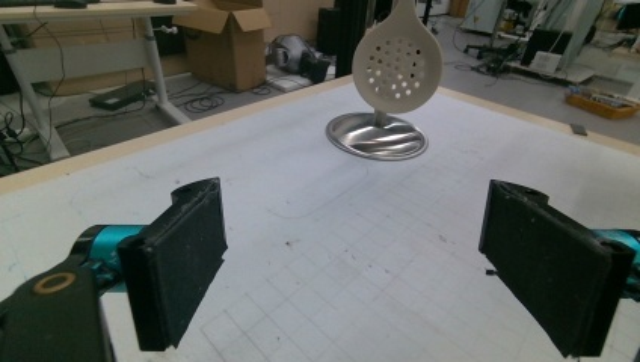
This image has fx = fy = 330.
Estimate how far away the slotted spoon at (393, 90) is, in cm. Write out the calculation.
Physical size ≈ 17.0 cm
Edge pixels: (368, 157), (420, 21)
Apparent size = √((420 − 368)² + (157 − 21)²) = 146 px
Depth = focal length × physical size ÷ apparent size = 330 × 17.0 ÷ 146 = 38.4 cm
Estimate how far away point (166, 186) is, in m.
0.35
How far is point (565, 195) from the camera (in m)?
0.39
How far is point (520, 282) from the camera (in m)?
0.08
